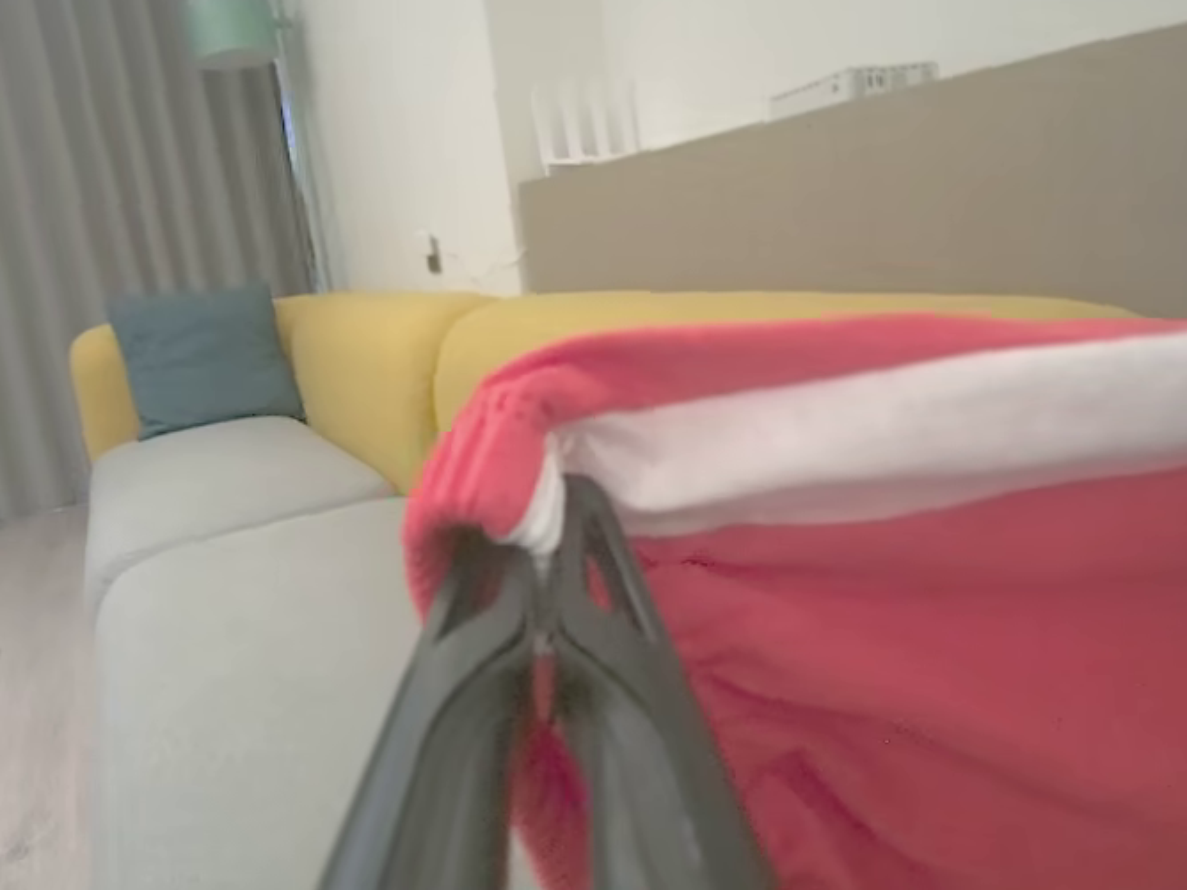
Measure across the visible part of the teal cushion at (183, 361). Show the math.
Physical span ~ 43.6 cm
Edges: (127, 369), (282, 349)
Span in the image = sqrt((282 - 127)**2 + (369 - 349)**2) = 156 px
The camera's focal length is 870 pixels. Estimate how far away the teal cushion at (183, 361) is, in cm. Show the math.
Depth = focal length * physical span / span in the image = 870 * 43.6 / 156 = 243.2 cm
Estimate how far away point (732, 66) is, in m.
1.563
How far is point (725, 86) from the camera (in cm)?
159.0
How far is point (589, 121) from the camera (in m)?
1.838
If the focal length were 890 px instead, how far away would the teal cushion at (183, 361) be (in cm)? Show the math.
Depth = focal length * physical span / span in the image = 890 * 43.6 / 156 = 248.7 cm
